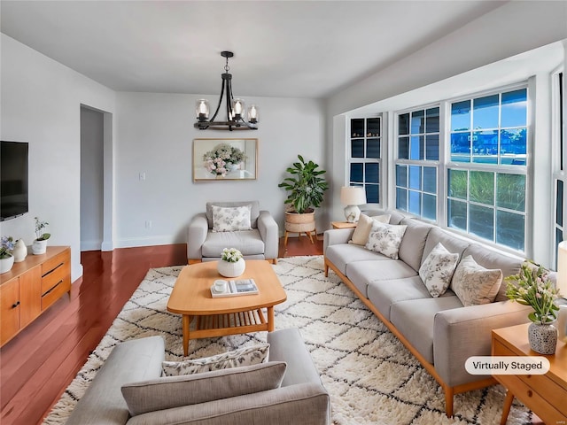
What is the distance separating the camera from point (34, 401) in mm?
2064

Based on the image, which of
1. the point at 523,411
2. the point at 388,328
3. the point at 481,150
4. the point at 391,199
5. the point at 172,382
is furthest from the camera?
the point at 391,199

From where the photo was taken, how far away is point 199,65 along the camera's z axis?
3871 millimetres

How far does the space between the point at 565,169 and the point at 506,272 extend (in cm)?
72

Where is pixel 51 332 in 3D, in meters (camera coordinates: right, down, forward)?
(-1.90, 0.98, 2.88)

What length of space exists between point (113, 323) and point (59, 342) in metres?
0.41

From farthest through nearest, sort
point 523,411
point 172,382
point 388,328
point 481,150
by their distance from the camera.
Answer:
point 481,150
point 388,328
point 523,411
point 172,382

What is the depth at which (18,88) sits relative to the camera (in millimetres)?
3057

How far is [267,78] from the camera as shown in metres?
4.49

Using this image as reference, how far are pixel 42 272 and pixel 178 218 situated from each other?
2.81 meters

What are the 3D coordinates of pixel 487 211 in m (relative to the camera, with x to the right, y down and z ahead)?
(1.97, -0.01, 3.39)

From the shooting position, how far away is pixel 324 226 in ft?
20.8

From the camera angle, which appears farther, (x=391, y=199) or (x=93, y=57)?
(x=391, y=199)

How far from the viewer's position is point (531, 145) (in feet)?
9.02

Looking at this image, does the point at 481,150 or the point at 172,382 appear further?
the point at 481,150

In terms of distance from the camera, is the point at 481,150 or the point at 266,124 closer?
the point at 481,150

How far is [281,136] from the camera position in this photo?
6.01 metres

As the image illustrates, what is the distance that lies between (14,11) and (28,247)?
6.55ft

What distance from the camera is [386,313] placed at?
8.65 ft

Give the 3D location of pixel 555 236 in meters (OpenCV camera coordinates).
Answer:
(2.05, 0.18, 2.64)

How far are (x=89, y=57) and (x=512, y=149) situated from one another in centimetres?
411

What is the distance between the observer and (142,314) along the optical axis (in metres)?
3.20

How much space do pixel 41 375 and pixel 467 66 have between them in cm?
373
